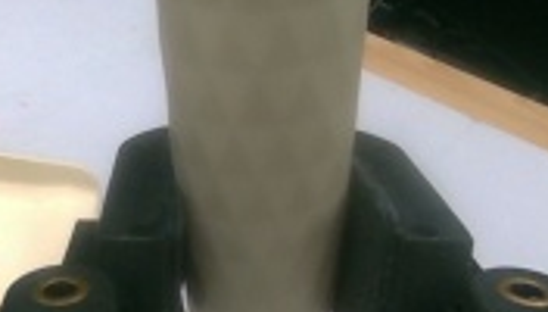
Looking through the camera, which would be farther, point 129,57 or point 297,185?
point 129,57

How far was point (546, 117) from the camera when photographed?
1.689ft

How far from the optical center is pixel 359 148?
0.320ft

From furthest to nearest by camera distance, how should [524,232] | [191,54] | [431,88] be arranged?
1. [431,88]
2. [524,232]
3. [191,54]

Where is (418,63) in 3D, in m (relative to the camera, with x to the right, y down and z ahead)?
(0.111, -0.072, 0.546)

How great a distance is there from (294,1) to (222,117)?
0.61 inches

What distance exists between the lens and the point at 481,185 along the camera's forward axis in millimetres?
399

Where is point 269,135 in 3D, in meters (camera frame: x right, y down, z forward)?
(-0.001, -0.002, 0.078)

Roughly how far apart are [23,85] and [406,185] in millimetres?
356

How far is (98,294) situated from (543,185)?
1.252 feet

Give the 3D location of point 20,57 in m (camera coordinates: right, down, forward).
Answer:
(-0.165, -0.064, 0.424)

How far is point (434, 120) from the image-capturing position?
448mm

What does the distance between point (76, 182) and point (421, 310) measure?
9.92 inches

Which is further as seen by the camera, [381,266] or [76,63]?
[76,63]

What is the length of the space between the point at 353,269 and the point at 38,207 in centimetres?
24.6

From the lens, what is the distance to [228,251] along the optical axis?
8.7 centimetres

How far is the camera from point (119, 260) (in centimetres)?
7.6

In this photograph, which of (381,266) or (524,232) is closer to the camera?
(381,266)

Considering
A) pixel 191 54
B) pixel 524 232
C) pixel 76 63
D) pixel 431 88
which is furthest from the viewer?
pixel 431 88

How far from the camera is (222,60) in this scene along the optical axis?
7.3cm

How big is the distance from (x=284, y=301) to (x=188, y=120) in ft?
0.095

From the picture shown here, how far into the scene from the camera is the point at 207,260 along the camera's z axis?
9.0 centimetres

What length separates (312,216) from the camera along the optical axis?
86 millimetres
